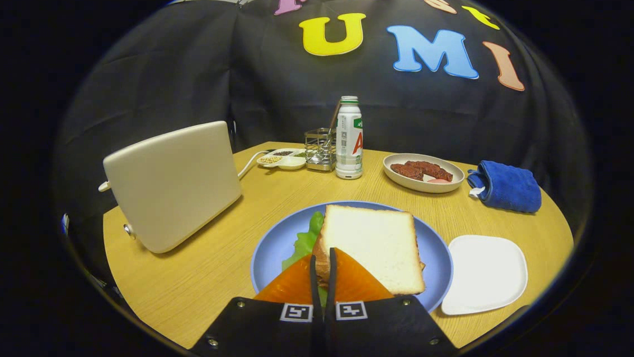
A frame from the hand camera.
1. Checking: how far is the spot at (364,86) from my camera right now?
approximately 0.621 m
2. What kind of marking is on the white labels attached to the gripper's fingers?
Black-and-white square marker patterns
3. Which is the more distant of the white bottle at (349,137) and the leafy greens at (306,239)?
the white bottle
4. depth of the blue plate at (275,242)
approximately 0.189 m
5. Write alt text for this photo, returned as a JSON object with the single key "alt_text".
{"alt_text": "Fisheye view of a gripper with orange fingers at a sandwich on a blue plate, on a wooden table with a bottle, a bowl of food and a cream appliance."}
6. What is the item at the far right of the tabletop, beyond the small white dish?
It is a folded or rolled blue cloth that looks like a towel.
